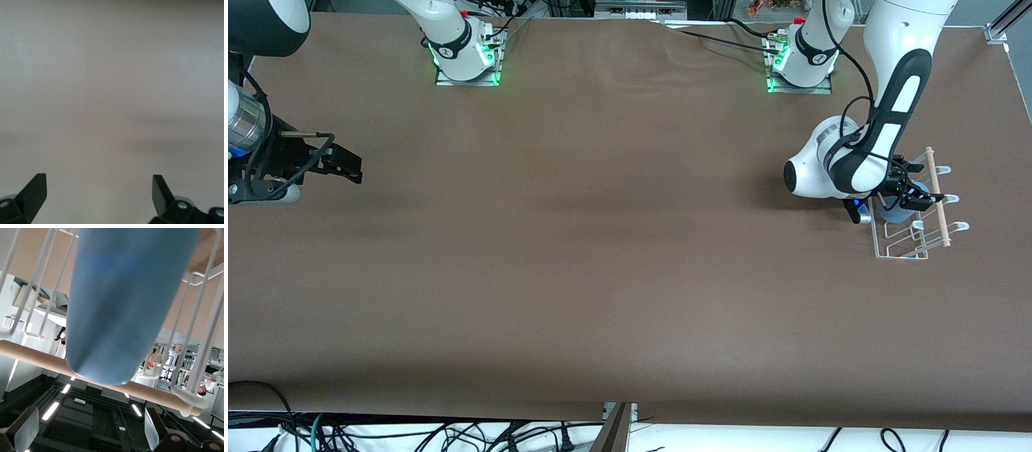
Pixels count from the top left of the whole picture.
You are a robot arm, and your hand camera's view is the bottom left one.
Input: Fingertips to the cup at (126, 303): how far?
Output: 10.4 centimetres
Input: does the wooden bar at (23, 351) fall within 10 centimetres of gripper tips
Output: yes
